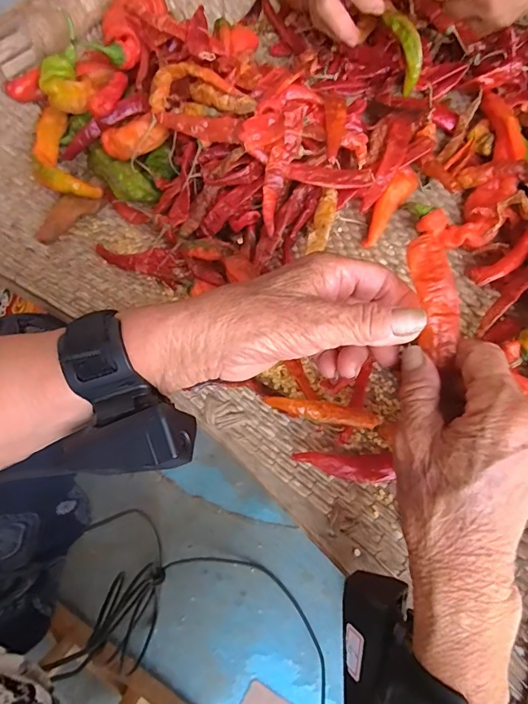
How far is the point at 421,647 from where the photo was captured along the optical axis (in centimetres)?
18.9

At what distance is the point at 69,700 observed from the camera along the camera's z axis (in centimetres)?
59.7

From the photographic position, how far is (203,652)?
61.9 centimetres

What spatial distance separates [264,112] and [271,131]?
0.061ft

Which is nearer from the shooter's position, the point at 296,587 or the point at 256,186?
the point at 256,186

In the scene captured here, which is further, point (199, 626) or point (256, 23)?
point (199, 626)

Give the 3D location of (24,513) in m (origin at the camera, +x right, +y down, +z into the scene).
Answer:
(-0.177, 0.119, 0.326)

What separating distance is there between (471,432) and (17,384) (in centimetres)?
22.7

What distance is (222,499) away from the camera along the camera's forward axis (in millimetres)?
694

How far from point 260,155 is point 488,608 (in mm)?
328

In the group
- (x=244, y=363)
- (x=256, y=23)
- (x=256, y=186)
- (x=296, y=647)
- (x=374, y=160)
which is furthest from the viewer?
(x=296, y=647)

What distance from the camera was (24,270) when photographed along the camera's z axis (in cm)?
35.5

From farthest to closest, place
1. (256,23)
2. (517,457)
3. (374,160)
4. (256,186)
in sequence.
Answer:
(256,23) → (374,160) → (256,186) → (517,457)

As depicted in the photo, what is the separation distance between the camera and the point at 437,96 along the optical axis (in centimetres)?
44.1

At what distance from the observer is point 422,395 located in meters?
0.225

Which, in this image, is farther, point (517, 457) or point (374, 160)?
point (374, 160)

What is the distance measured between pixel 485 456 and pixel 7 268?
36.2 cm

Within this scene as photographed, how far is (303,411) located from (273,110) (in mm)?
234

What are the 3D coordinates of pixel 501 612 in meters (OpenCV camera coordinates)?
(0.104, 0.114, 0.190)

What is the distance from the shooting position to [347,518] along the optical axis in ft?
0.973

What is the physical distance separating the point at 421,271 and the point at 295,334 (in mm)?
81

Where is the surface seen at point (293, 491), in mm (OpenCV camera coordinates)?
(21, 98, 307)

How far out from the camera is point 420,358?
0.776 feet
